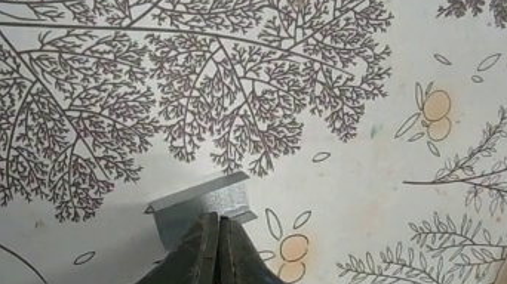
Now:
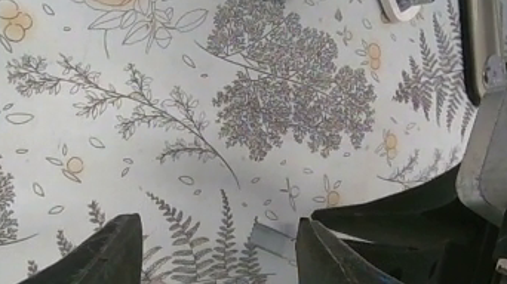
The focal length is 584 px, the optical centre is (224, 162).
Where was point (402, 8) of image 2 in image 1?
out of view
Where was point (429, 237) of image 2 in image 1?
out of view
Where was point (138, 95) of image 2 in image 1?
out of view
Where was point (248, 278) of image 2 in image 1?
out of view
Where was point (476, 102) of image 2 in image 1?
out of view
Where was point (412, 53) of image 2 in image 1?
out of view
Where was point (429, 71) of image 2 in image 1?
out of view
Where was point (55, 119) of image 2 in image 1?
out of view
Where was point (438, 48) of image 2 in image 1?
out of view
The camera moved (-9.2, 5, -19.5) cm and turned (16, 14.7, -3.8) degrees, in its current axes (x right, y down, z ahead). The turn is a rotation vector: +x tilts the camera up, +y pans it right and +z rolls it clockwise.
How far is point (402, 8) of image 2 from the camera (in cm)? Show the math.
Same point in image 1: out of view, so can't triangulate
Depth ≈ 35.9 cm
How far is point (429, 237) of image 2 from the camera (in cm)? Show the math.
Same point in image 1: out of view, so can't triangulate
Depth ≈ 25.0 cm
